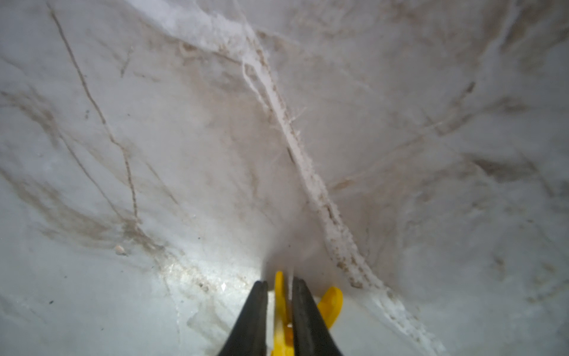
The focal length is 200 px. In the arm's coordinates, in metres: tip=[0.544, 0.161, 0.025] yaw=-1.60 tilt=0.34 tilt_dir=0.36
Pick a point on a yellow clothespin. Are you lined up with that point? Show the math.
Yellow clothespin: at (331, 300)
Going straight down, the gripper lands at: (281, 291)
Error right in the image ≈ 0.023 m
Error up in the image ≈ -0.002 m
Image right, in the arm's axes = (cos(yaw), sin(yaw)) = (cos(-1.60), sin(-1.60)) = (-0.029, -1.000)
Image up, in the arm's axes = (-sin(yaw), cos(yaw)) = (1.000, -0.029)
Move = error right × image right + error up × image up = 0.023 × (-0.029, -1.000) + (-0.002) × (1.000, -0.029) = (-0.003, -0.023) m
Target = tip + move = (0.544, 0.161) + (-0.003, -0.023) = (0.541, 0.138) m
Distance to move = √((-0.003)² + (-0.023)²) = 0.023 m
Lined up (within 0.02 m)? 0.023 ≥ 0.02, so no
